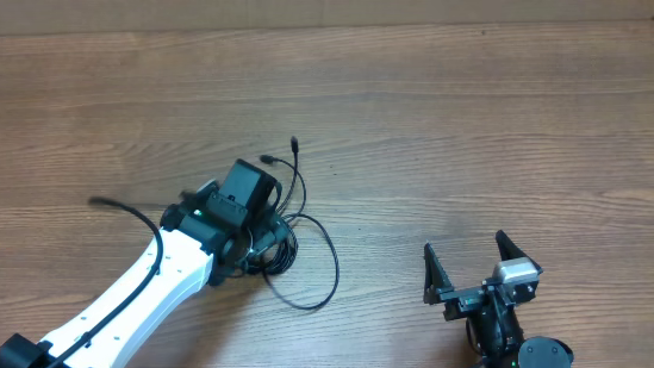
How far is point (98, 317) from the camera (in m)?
0.459
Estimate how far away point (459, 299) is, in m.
0.681
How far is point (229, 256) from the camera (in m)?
0.579
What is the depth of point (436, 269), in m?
0.708
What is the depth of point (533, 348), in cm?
59.2
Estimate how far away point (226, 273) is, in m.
0.746
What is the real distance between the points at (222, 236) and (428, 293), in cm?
32.3
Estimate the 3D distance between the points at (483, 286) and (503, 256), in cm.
8.5
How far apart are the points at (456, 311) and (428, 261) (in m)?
0.086
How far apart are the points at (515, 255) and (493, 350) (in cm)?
12.9
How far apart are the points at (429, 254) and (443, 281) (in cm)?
5.1
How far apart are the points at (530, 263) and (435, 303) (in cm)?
13.0
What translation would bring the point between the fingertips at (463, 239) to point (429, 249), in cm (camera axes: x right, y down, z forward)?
-5.1, 1.2, -1.2
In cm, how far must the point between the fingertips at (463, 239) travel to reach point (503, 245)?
5.4
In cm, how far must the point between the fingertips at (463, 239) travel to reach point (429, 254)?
5.6
